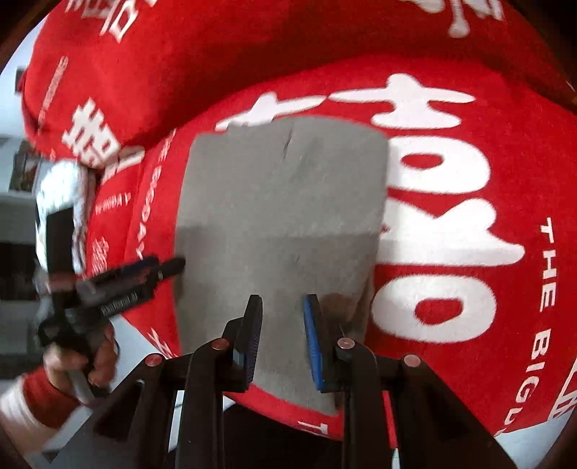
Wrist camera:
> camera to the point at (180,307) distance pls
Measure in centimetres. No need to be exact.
The depth is 23 cm.
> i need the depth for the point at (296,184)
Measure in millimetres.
I'd say 183 mm.
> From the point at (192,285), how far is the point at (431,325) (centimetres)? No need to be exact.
Estimated: 23 cm.
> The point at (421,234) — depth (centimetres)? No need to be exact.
Roughly 17 cm from the viewpoint.
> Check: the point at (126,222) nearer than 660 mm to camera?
Yes.
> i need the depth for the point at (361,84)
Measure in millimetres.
218 mm from the camera.
